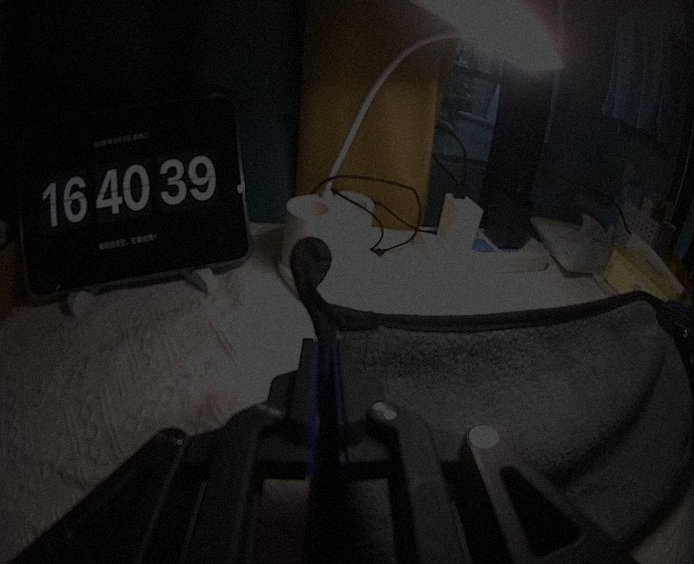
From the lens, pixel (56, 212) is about 8.0 in away.
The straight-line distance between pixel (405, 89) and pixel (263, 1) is 6.7 in.
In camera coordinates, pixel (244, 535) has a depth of 1.5 in.
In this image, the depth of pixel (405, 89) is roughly 10.4 in.
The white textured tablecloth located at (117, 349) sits 7.9 in from the camera.
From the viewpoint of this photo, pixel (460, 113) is 93.8 in away.
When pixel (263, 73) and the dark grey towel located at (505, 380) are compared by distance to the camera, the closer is the dark grey towel located at (505, 380).
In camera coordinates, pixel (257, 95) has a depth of 11.1 in.
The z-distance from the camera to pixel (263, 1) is 8.3 in.
